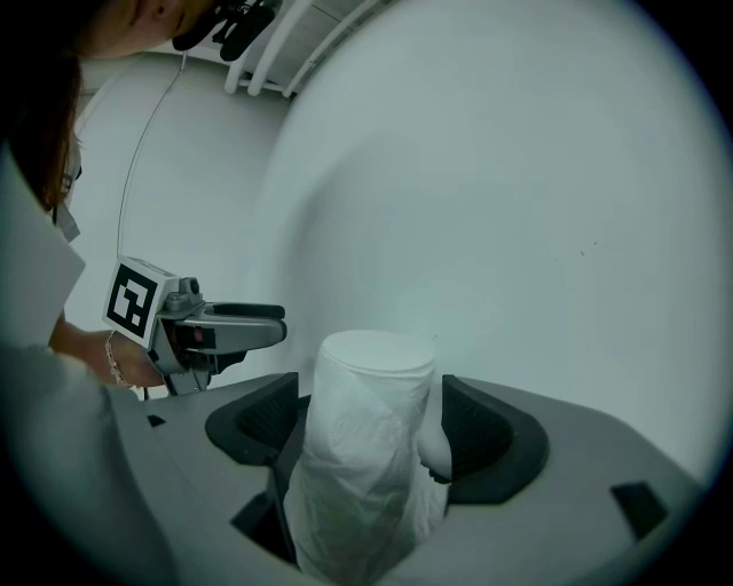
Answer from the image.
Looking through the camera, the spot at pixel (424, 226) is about 12.4 cm away.
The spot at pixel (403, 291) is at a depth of 13.5 cm.
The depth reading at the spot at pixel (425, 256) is 12.3 cm.
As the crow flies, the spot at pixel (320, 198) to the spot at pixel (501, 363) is 29.5 cm.
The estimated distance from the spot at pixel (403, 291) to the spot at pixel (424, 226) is 5.3 cm.
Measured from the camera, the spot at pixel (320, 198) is 24.9 cm away.
